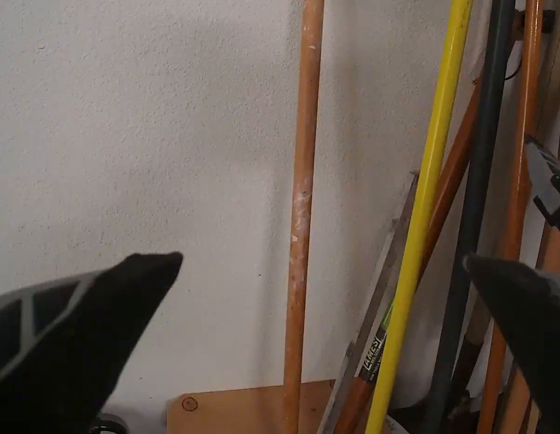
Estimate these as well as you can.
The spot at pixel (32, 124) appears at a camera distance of 55.7 centimetres.
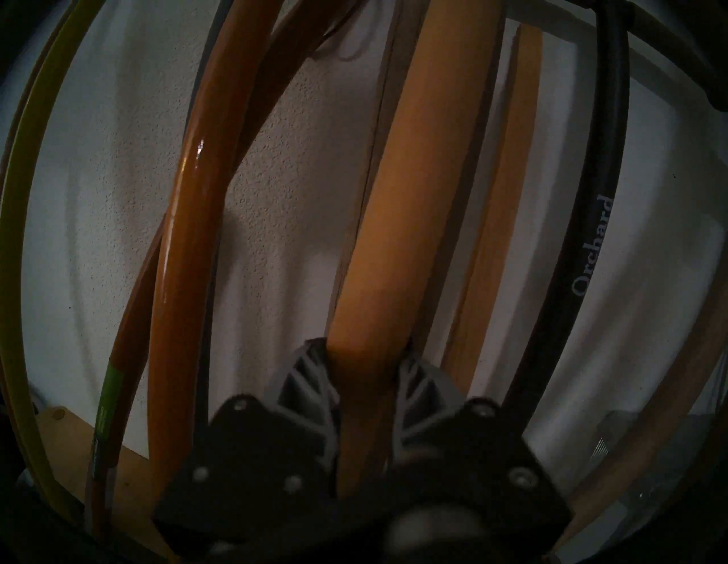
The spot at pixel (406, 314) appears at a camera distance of 10.0 centimetres.
